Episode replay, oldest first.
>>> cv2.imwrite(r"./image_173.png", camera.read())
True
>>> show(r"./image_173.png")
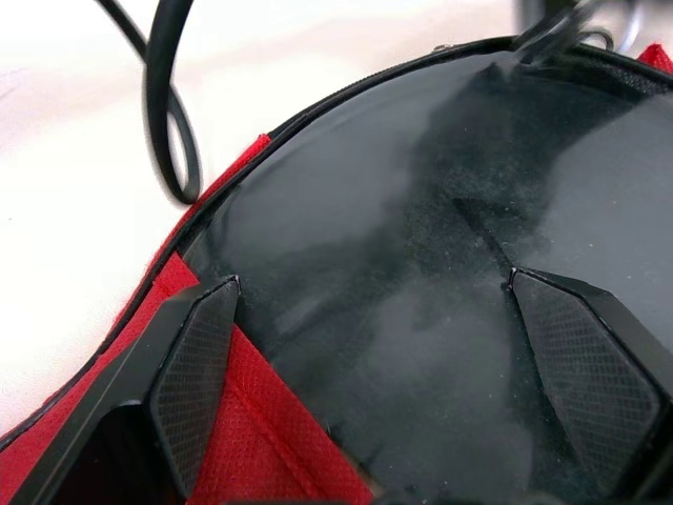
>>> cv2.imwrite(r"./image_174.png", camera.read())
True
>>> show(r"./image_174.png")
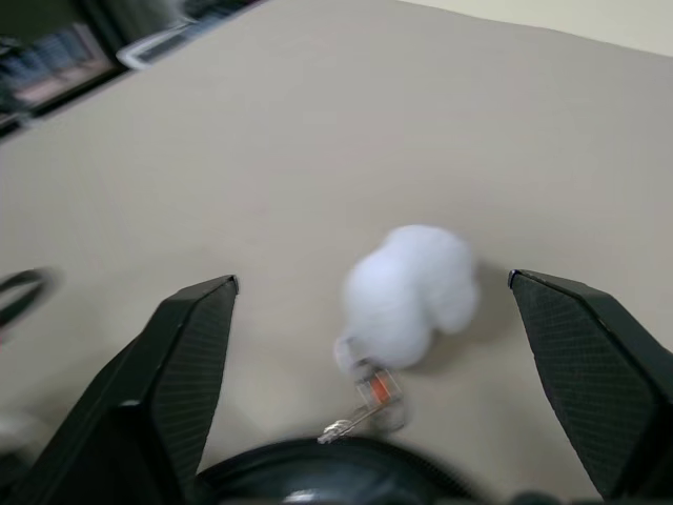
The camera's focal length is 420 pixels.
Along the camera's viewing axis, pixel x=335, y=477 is 0.156 metres out.
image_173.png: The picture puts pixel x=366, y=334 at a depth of 0.100 metres.
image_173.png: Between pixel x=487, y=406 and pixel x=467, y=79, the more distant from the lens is pixel x=467, y=79.
